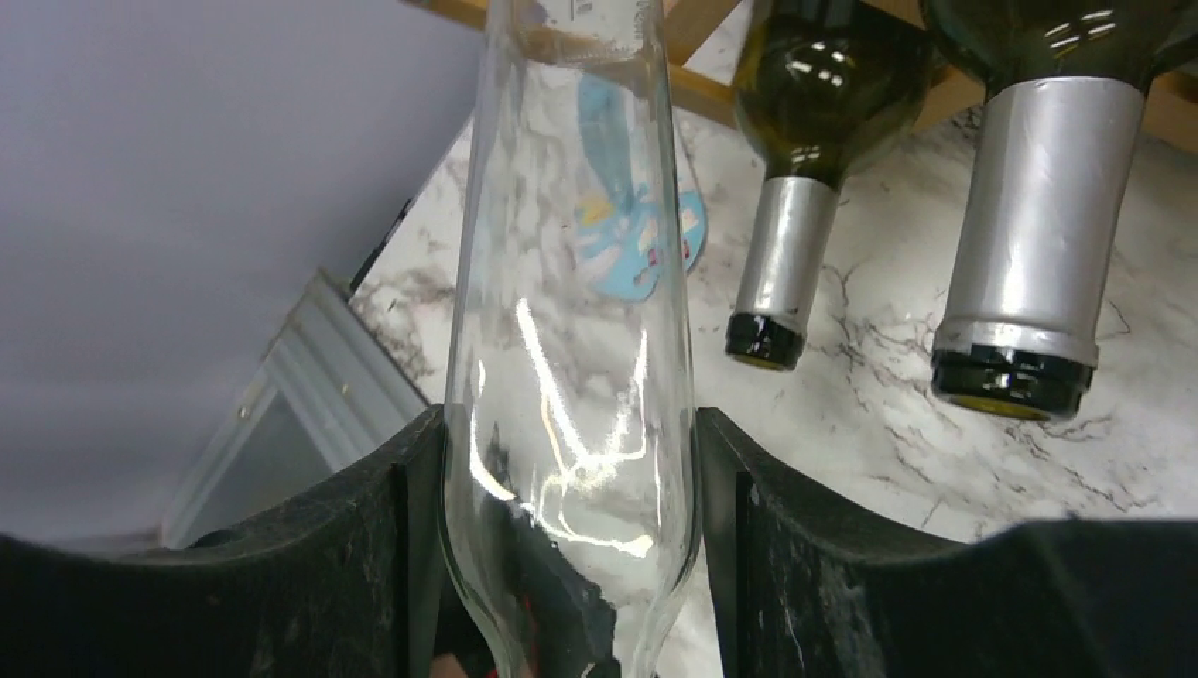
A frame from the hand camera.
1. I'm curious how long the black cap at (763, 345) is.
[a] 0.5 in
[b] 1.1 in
b
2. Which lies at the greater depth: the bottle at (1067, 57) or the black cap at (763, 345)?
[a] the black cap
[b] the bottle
a
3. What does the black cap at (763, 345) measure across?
0.7 in
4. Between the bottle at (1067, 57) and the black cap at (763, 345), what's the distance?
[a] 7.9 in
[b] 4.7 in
b
